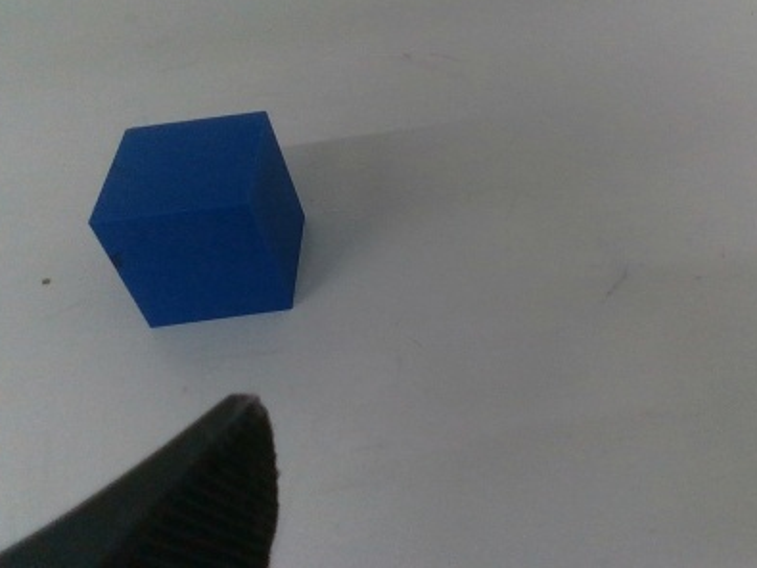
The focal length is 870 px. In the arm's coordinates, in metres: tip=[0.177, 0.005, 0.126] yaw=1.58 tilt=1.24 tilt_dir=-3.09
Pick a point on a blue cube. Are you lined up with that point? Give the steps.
Blue cube: pixel (196, 221)
Going straight down, the gripper lands: below the image
Offset right in the image ≈ -0.110 m
Offset up in the image ≈ 0.141 m
Image right, in the arm's axes = (cos(yaw), sin(yaw)) = (cos(1.58), sin(1.58)) = (-0.009, 1.000)
Image up, in the arm's axes = (-sin(yaw), cos(yaw)) = (-1.000, -0.009)
Move = offset right · image right + offset up · image up = -0.110 · (-0.009, 1.000) + 0.141 · (-1.000, -0.009) = (-0.140, -0.111) m
New position = tip + move = (0.177, 0.005) + (-0.140, -0.111) = (0.037, -0.106) m
Distance to move = √((-0.140)² + (-0.111)²) = 0.179 m
Lined up (within 0.02 m)? 0.179 ≥ 0.02, so no
